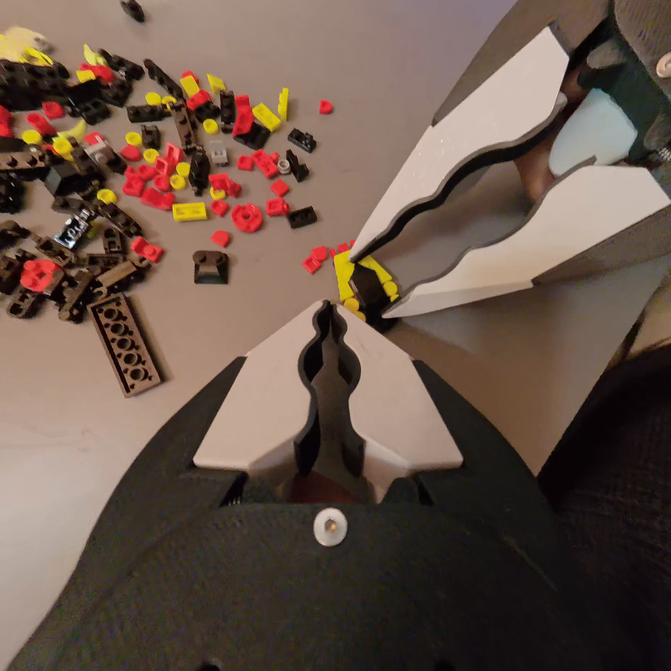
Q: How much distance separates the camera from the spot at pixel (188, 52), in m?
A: 0.176m
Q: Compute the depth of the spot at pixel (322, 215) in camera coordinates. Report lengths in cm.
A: 16.7cm
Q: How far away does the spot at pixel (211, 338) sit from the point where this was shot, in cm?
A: 14.2cm
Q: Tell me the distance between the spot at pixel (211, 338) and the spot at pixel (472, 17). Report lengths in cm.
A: 31.3cm
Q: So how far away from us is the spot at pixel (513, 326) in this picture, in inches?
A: 6.7in
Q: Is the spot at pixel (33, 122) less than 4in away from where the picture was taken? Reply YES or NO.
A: NO
